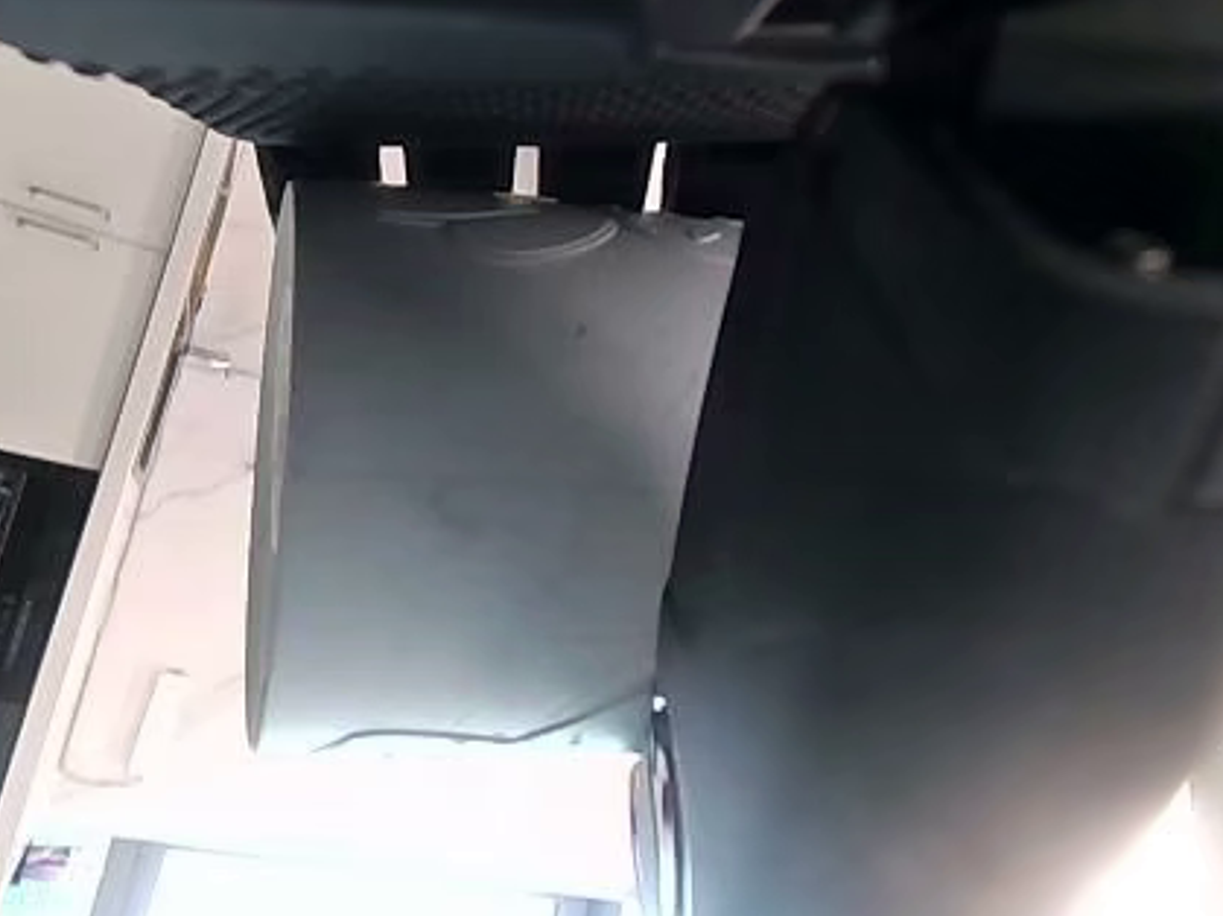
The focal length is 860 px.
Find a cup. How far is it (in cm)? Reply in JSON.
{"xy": [477, 456], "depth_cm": 7.9}
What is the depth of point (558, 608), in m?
0.080
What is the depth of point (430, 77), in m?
0.059
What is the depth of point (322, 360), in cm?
8.0
